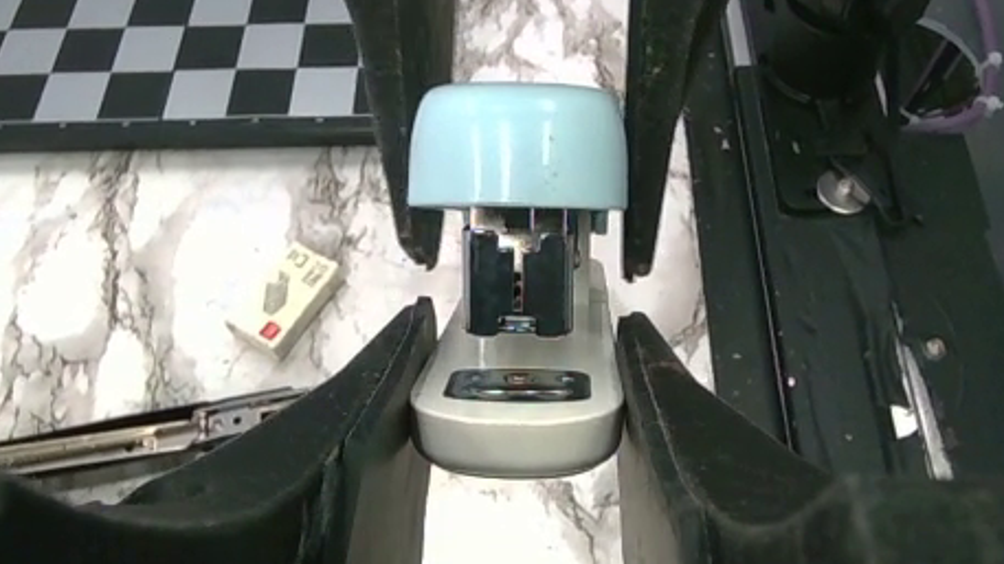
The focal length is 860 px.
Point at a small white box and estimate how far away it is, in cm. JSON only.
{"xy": [273, 319], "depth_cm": 41.9}
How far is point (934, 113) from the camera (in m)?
0.51
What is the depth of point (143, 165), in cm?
48.7
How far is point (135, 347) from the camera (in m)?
0.43
